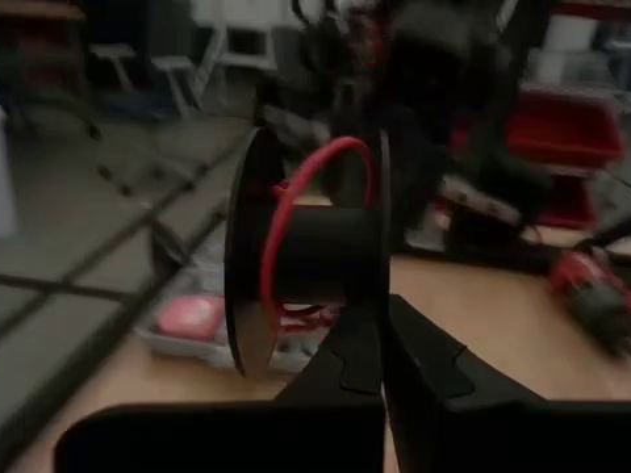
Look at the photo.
The spot at pixel (57, 25) farther than the spot at pixel (614, 112) by? [cm] A rough figure will do. Don't use digits.
One hundred fifty-two centimetres.
Between the black spool located at (309, 250) and the spot at pixel (93, 237), which is at greater depth?
The spot at pixel (93, 237).
How far away from the viewer does the spot at pixel (108, 367) sit? [cm] A rough figure will do. Don't use digits.
Forty centimetres.
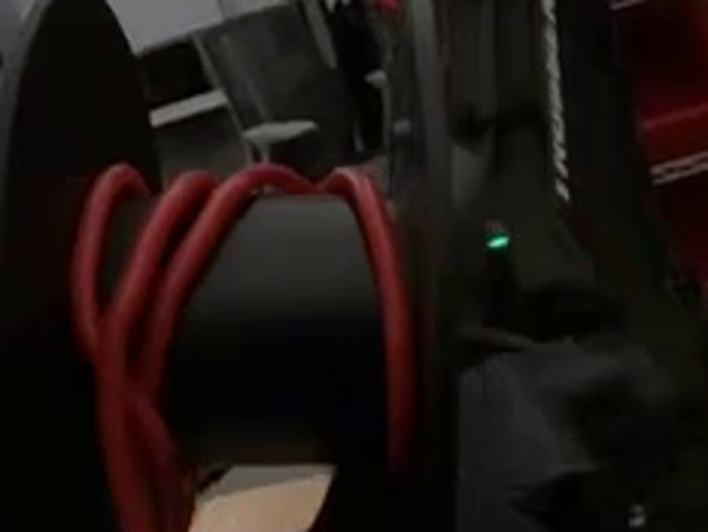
Between the spot at pixel (305, 86) and the spot at pixel (50, 259), which is at greater depth?
The spot at pixel (305, 86).
How far away from the viewer does the black spool located at (162, 360) sit? [cm] A rough figure will do. Don't use digits.
Eleven centimetres.
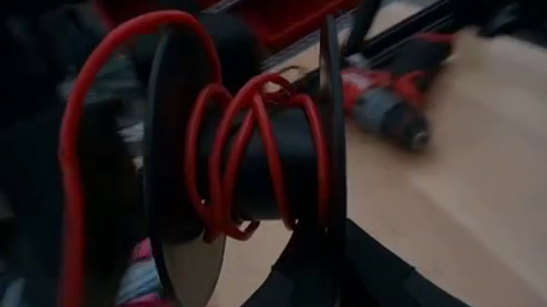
Between the black two-flanged spool located at (255, 168) and the spot at pixel (130, 293), which is at greater depth?
The spot at pixel (130, 293).
How far away from the viewer does the spot at pixel (442, 185) sit? [cm] A rough figure will do. Don't use digits.
Thirty-nine centimetres.
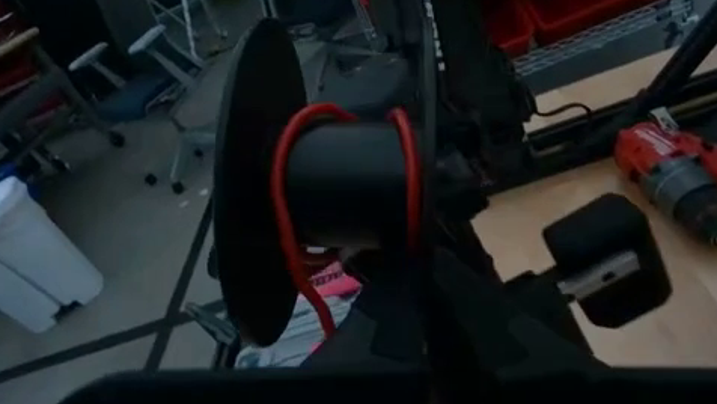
Between the black spool located at (347, 187) and the spot at pixel (163, 165), which is at greater depth?
The spot at pixel (163, 165).
How far away from the viewer does the spot at pixel (660, 5) sit? [cm] A rough figure will do. Don't use digits.
One hundred seventy-three centimetres.
